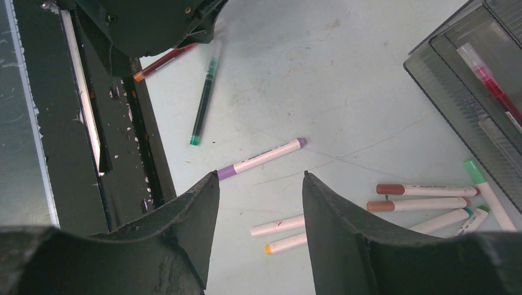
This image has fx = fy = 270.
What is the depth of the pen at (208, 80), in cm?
36.5
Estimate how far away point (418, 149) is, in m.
0.336
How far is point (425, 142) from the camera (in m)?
0.337
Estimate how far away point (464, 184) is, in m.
0.330
